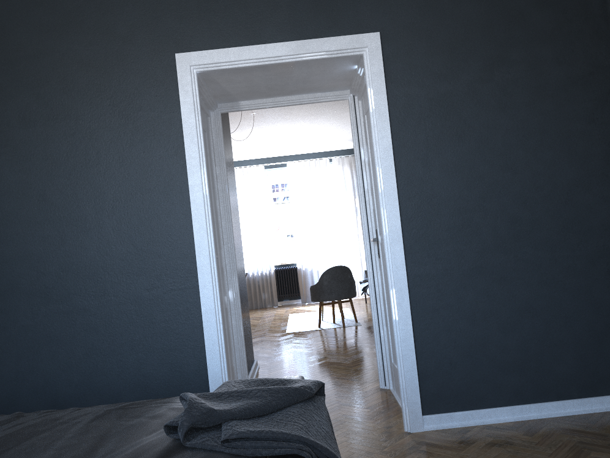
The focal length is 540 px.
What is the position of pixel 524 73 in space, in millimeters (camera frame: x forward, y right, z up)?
(3145, 1264, 895)

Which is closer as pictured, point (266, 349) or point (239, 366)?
point (239, 366)

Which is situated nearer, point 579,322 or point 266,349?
point 579,322

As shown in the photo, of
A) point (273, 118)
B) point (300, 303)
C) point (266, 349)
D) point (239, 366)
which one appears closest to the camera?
point (239, 366)

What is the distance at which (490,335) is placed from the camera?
10.2 ft

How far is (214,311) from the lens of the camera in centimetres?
306

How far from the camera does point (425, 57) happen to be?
314cm

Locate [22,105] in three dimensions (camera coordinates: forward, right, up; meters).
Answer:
(3.12, -1.62, 0.71)

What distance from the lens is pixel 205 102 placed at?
378 cm

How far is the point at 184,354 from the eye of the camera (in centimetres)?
308

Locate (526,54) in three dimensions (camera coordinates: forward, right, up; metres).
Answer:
(3.15, 1.28, 1.01)

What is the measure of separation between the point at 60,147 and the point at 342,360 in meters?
3.17

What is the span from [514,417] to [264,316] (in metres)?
6.50

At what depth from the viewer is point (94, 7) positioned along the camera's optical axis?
124 inches

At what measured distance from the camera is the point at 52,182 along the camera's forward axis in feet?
10.2

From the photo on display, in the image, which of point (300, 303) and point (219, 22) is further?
point (300, 303)

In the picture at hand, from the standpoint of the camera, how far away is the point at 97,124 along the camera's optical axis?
3.12m

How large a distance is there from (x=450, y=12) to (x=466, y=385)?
2142 mm

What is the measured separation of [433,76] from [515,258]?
3.75 ft

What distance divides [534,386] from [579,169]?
1.27 m

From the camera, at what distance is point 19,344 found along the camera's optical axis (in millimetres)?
3075

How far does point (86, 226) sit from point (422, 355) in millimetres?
2052

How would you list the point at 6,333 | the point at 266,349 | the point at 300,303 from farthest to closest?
the point at 300,303 > the point at 266,349 > the point at 6,333
